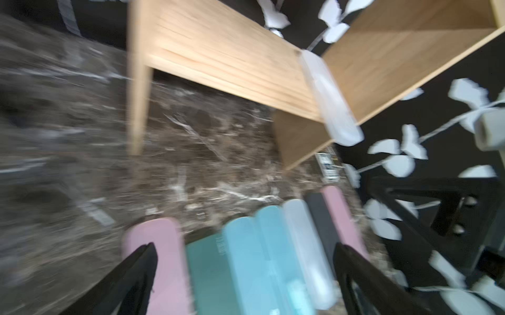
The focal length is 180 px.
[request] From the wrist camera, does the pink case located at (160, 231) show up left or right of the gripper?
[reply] left
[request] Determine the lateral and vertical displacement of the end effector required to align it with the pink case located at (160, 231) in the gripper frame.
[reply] left 143 mm; down 150 mm
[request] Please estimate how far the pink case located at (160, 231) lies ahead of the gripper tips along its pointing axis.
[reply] 142 mm
